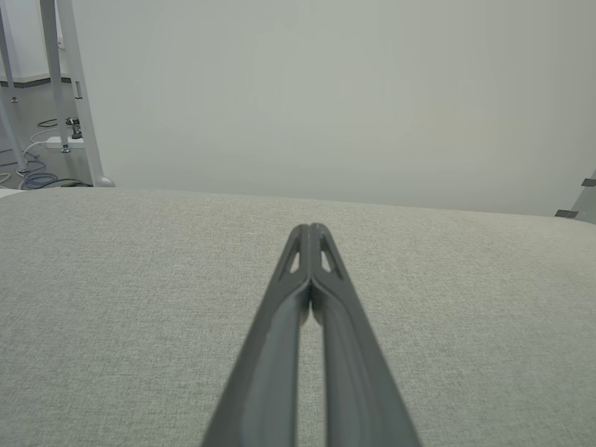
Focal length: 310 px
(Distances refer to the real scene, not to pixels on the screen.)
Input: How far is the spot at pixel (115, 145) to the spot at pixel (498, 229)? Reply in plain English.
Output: Straight-line distance, the spot at pixel (115, 145) to the spot at pixel (498, 229): 775 millimetres.
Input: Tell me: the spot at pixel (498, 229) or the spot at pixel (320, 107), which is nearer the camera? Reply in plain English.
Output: The nearer to the camera, of the spot at pixel (498, 229) and the spot at pixel (320, 107), is the spot at pixel (498, 229).
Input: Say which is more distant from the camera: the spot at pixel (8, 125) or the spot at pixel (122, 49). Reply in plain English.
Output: Measured from the camera, the farther of the spot at pixel (8, 125) and the spot at pixel (122, 49) is the spot at pixel (8, 125).
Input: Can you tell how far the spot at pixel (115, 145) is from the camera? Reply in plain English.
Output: From the lens, the spot at pixel (115, 145) is about 672 millimetres away.
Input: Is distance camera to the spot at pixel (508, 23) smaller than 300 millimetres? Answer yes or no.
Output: No.
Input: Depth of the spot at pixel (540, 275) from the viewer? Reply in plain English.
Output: From the look of it, the spot at pixel (540, 275) is 367 millimetres from the camera.
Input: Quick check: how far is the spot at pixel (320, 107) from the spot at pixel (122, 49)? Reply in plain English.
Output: The vector from the spot at pixel (320, 107) to the spot at pixel (122, 49) has a length of 400 millimetres.
